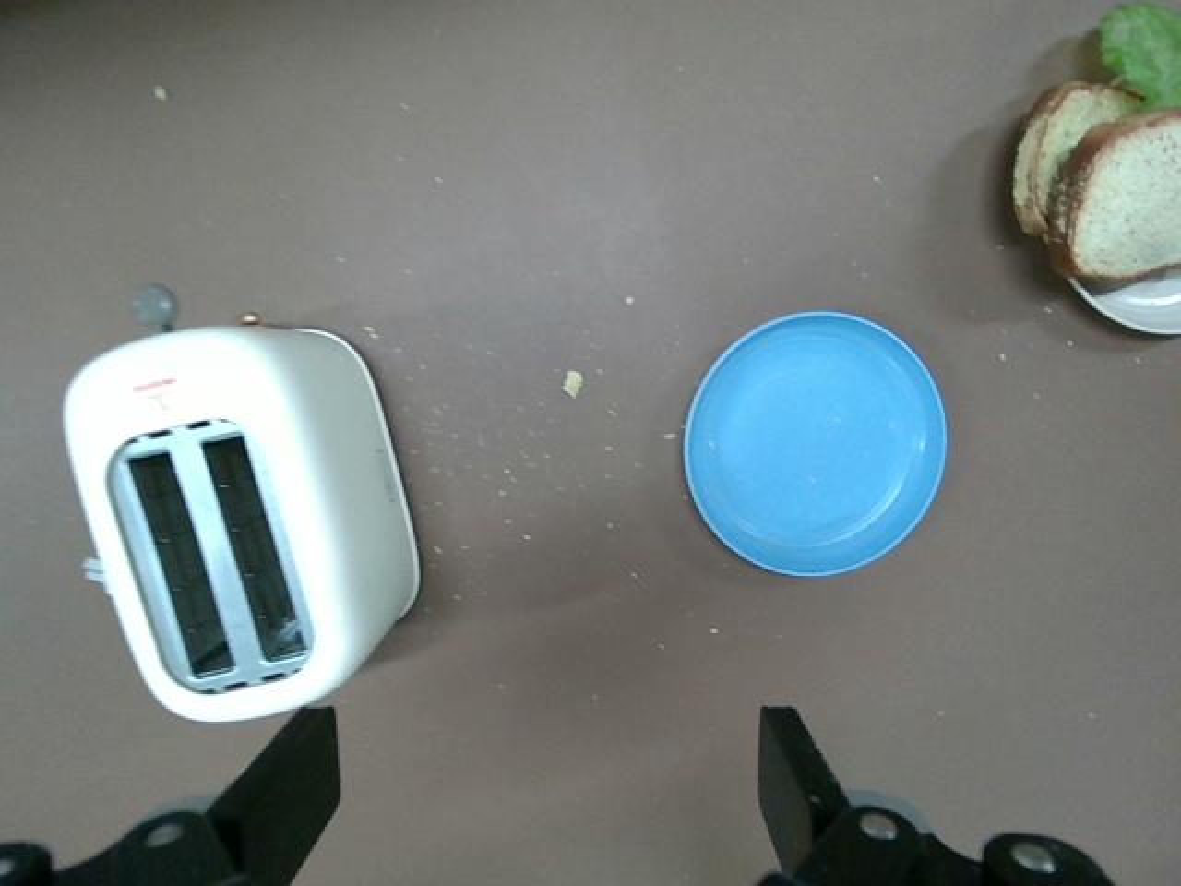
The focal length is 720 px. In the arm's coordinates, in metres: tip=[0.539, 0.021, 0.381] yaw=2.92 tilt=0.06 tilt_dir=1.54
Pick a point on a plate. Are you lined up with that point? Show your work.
Plate: at (818, 425)
Spot straight below the gripper: (578, 457)
Offset right in the image ≈ 0.185 m
Offset up in the image ≈ 0.021 m
Image right, in the arm's axes = (cos(yaw), sin(yaw)) = (cos(2.92), sin(2.92)) = (-0.976, 0.220)
Image up, in the arm's axes = (-sin(yaw), cos(yaw)) = (-0.220, -0.976)
Move = offset right × image right + offset up × image up = 0.185 × (-0.976, 0.220) + 0.021 × (-0.220, -0.976) = (-0.185, 0.020) m
Goal = tip + move = (0.539, 0.021) + (-0.185, 0.020) = (0.354, 0.041) m
Distance to move = √((-0.185)² + 0.020²) = 0.186 m
Lined up (within 0.02 m)? 0.186 ≥ 0.02, so no
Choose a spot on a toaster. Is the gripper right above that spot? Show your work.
Toaster: at (235, 466)
Spot straight below the gripper: (578, 457)
Offset right in the image ≈ -0.192 m
Offset up in the image ≈ 0.021 m
Image right, in the arm's axes = (cos(yaw), sin(yaw)) = (cos(2.92), sin(2.92)) = (-0.976, 0.220)
Image up, in the arm's axes = (-sin(yaw), cos(yaw)) = (-0.220, -0.976)
Move = offset right × image right + offset up × image up = -0.192 × (-0.976, 0.220) + 0.021 × (-0.220, -0.976) = (0.183, -0.063) m
Goal = tip + move = (0.539, 0.021) + (0.183, -0.063) = (0.722, -0.042) m
Distance to move = √(0.183² + (-0.063)²) = 0.194 m
Lined up (within 0.02 m)? 0.194 ≥ 0.02, so no
